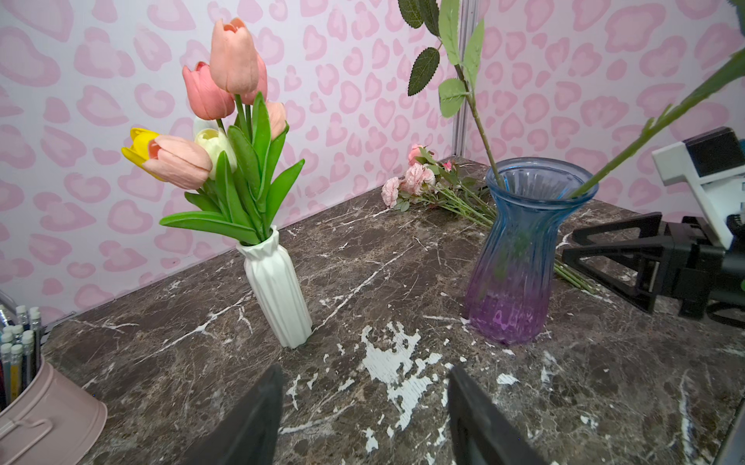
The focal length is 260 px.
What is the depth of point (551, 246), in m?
0.289
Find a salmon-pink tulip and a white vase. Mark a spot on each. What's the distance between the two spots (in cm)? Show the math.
Salmon-pink tulip: at (234, 63), depth ≈ 18.4 cm
White vase: at (270, 270), depth ≈ 32.0 cm
Difference across the image ≈ 15.8 cm
Depth difference = 32.0 - 18.4 = 13.6 cm
Total distance = √(difference across the image² + depth difference²) = √(15.8² + 13.6²) = 20.8 cm
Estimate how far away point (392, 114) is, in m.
0.773
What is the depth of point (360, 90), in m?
0.691
